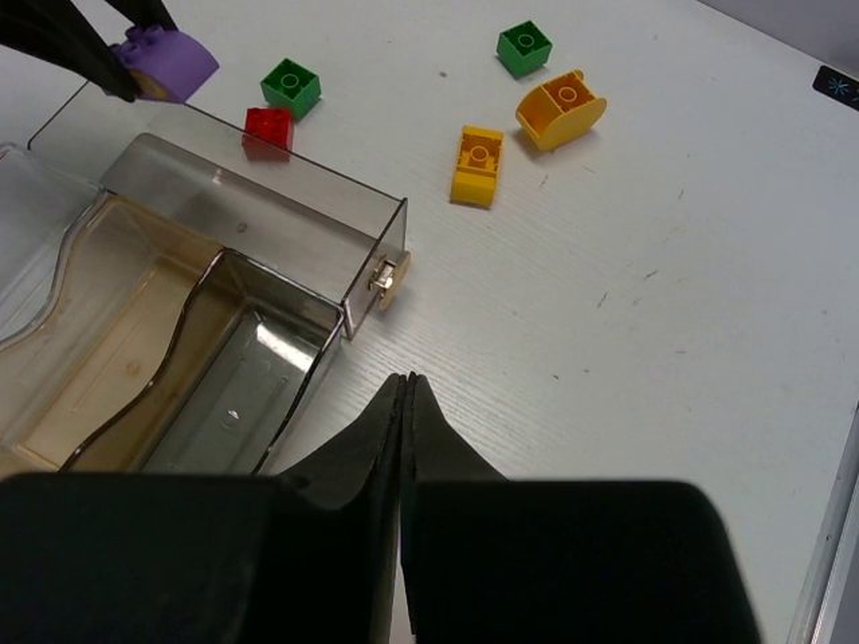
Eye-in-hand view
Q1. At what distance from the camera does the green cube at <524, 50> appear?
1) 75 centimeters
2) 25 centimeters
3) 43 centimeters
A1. 3)

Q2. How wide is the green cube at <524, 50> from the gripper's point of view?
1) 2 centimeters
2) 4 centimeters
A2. 2)

